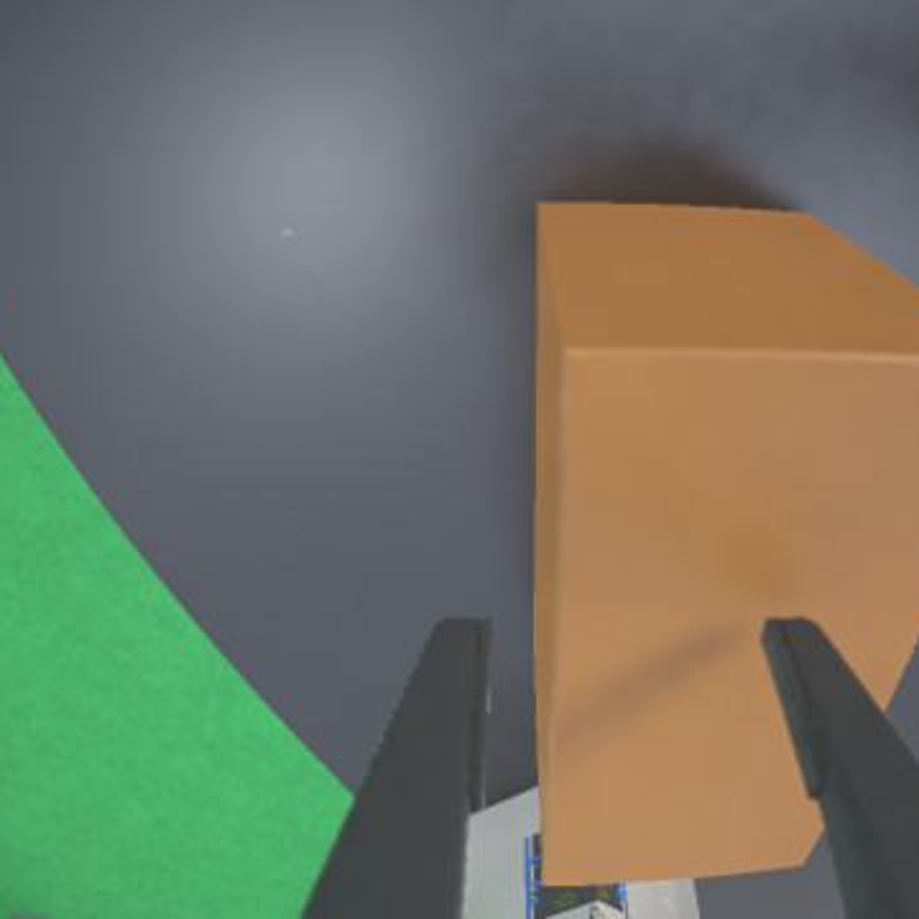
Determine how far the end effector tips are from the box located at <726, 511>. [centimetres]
2.1
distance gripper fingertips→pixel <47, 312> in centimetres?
16.2
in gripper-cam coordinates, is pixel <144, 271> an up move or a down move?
up
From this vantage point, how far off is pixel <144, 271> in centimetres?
16.2
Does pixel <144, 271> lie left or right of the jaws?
left
